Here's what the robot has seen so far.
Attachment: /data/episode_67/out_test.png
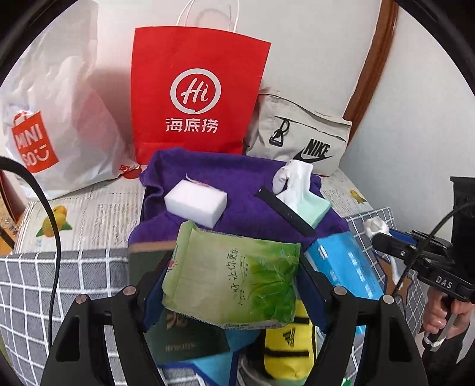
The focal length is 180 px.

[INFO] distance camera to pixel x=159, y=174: 30 cm
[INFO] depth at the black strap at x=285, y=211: 32 cm
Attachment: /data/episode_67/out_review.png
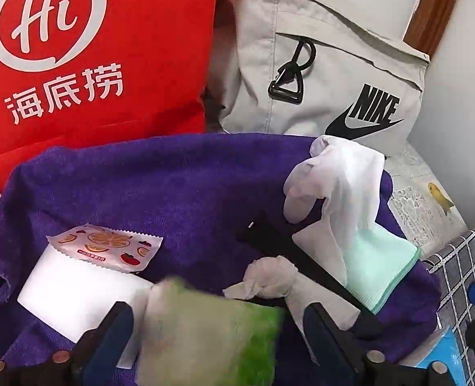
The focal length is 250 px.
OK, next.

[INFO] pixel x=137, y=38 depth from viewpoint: 14 cm
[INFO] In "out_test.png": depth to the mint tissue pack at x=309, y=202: 33 cm
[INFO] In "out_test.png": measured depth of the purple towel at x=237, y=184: 35 cm
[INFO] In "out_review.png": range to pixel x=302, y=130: 24 cm
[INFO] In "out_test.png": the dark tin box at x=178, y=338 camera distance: 12 cm
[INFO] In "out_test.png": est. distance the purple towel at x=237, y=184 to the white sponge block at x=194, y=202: 13 cm
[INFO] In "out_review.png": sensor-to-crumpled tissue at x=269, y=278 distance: 15 cm
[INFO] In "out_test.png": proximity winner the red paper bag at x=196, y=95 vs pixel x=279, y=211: The red paper bag at x=196, y=95
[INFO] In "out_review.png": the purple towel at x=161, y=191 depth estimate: 20 cm
